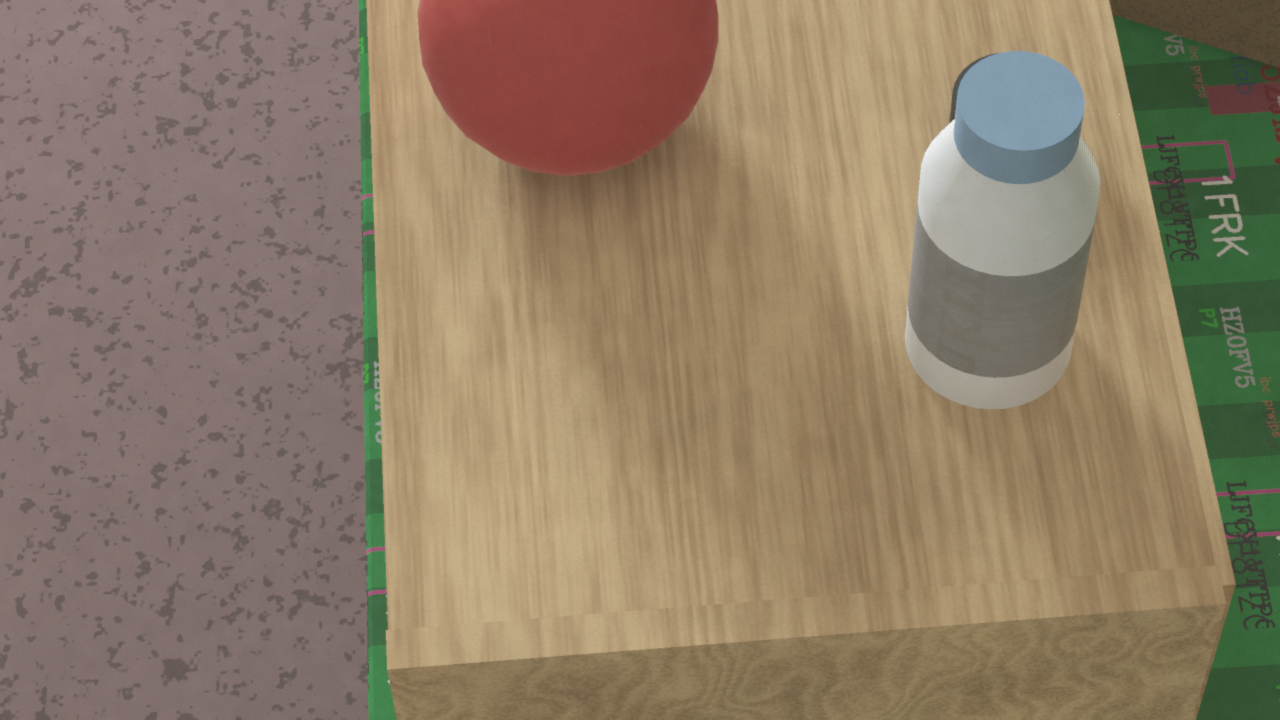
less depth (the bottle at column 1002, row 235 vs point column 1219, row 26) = bottle at column 1002, row 235
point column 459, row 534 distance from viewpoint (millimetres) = 755
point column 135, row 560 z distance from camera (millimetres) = 1858
